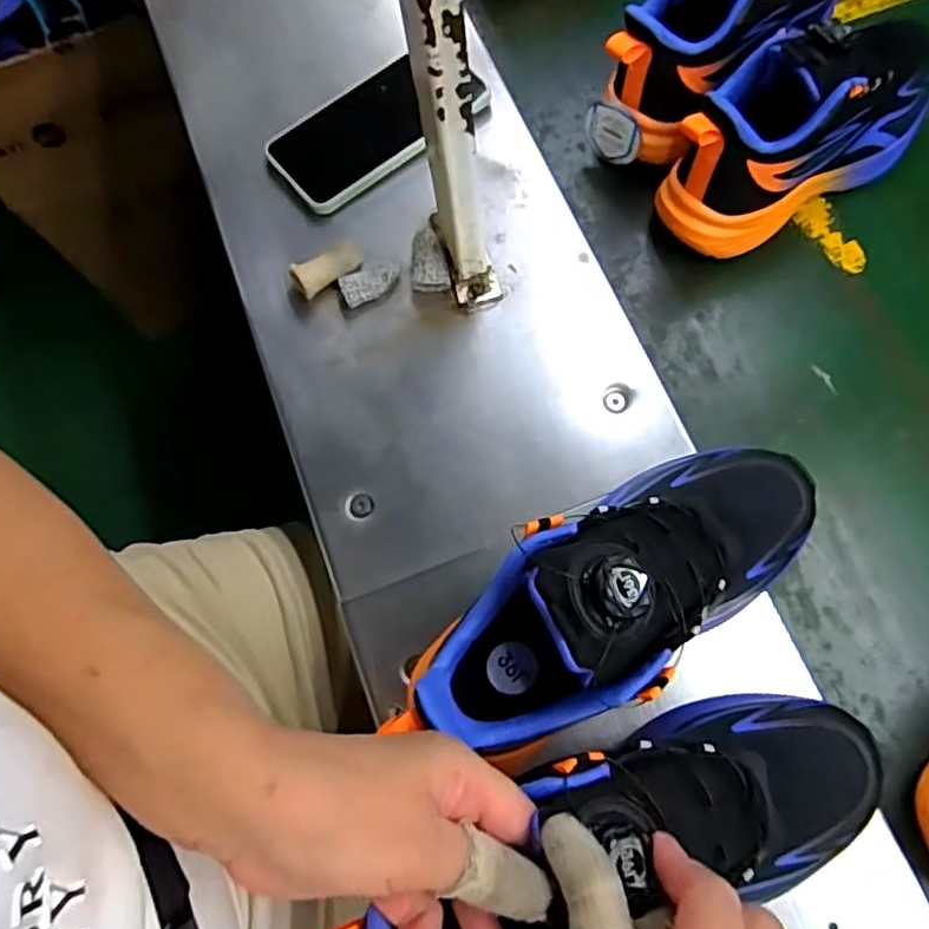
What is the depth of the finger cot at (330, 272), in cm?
48.6
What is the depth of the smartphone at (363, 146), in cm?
52.6
